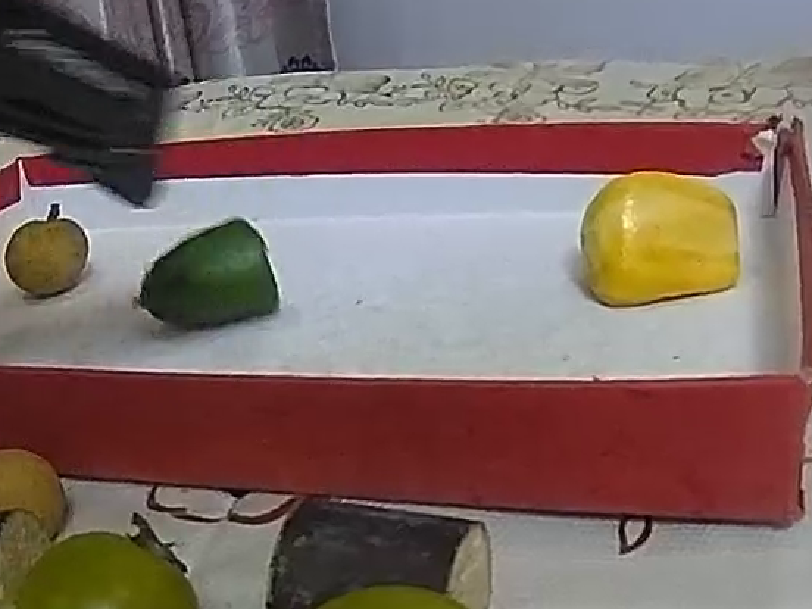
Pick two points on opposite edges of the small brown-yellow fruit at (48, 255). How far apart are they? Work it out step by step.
Actual size: about 3.3 cm
Edge pixels: (7, 276), (88, 236)
Apparent size = sqrt((88 - 7)^2 + (276 - 236)^2) = 90 px
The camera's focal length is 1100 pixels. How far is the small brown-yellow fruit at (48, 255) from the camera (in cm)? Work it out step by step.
Distance = focal length * actual size / apparent size = 1100 * 3.3 / 90 = 40.3 cm
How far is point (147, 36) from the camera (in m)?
1.081
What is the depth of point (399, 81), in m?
0.615
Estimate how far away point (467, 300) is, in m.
0.343
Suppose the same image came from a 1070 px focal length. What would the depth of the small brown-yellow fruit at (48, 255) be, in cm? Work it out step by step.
Distance = focal length * actual size / apparent size = 1070 * 3.3 / 90 = 39.2 cm
